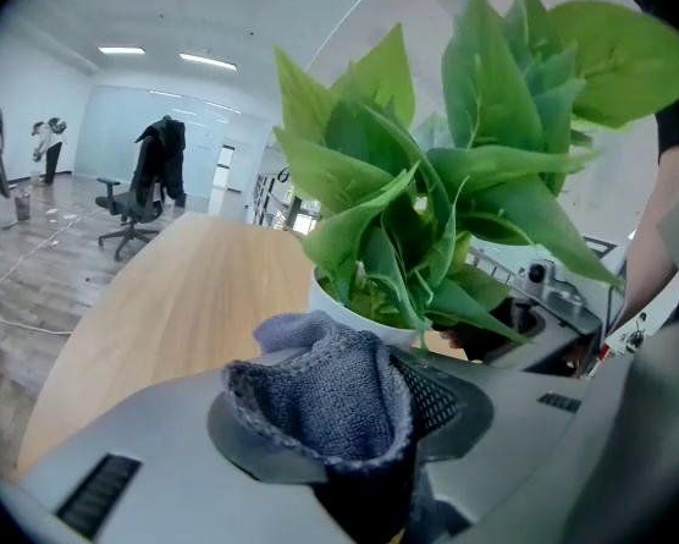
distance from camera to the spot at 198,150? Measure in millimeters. Close to 3315 mm.
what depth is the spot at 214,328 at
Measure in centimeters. About 17.5 cm from the camera.
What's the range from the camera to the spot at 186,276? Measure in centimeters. Its depth is about 22.4 cm.
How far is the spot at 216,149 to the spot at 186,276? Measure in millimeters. roughly 5323 mm
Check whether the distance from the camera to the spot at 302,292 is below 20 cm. Nope.
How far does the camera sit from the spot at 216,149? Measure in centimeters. I'd say 356.9 cm.
